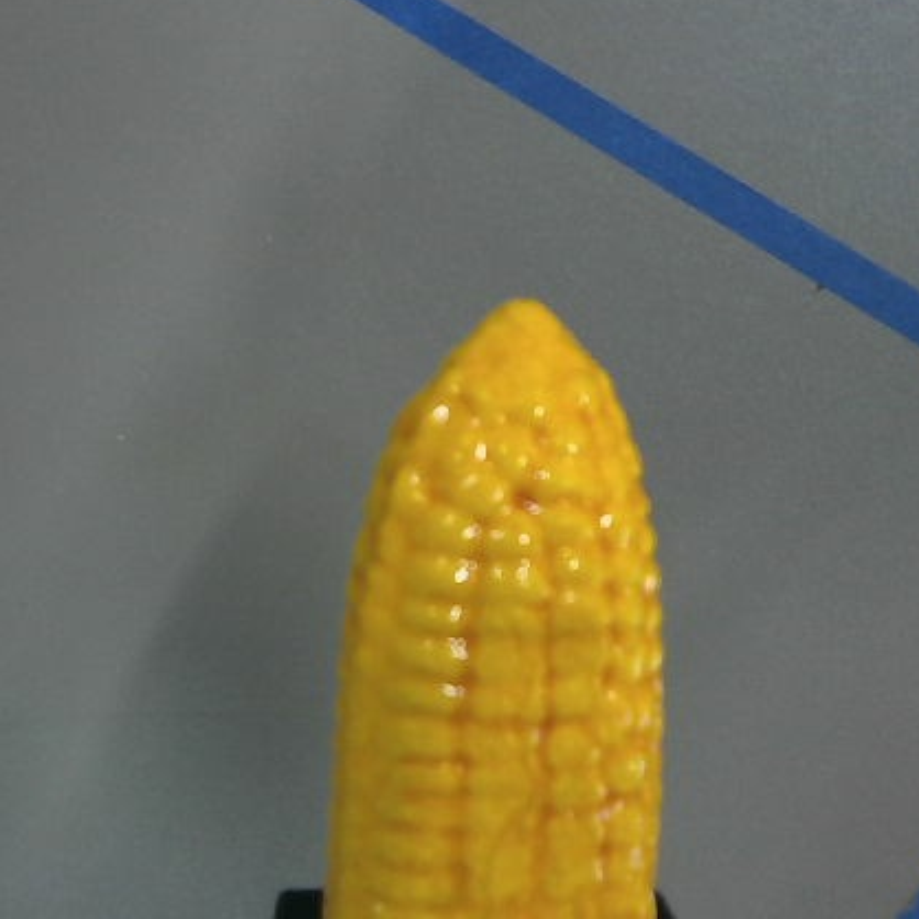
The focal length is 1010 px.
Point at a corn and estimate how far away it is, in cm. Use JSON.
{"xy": [500, 737], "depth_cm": 11.7}
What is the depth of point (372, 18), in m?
0.24
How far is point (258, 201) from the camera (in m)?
0.25
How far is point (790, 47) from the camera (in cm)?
22.6
